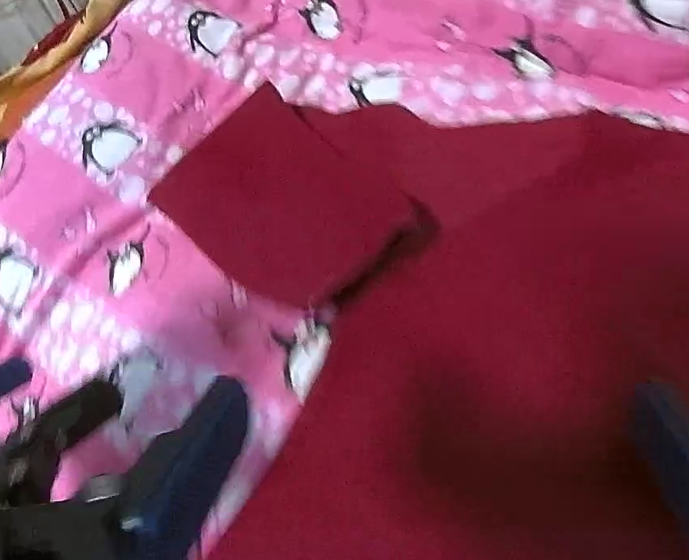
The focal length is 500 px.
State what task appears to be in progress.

A gripper seems to be handling or folding a piece of cloth on a bed-like surface.

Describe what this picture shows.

A plain dark red cloth with one part folded over lies on pink and white penguin-print fabric, with dark gripper parts at the lower edges of the view.

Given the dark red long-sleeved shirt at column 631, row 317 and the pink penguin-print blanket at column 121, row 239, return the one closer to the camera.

That would be the dark red long-sleeved shirt.

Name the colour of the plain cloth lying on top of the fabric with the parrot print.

The printed fabric shows penguins, not parrots, and the plain cloth on it is dark red.

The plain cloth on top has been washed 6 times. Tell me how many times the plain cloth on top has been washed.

6 times

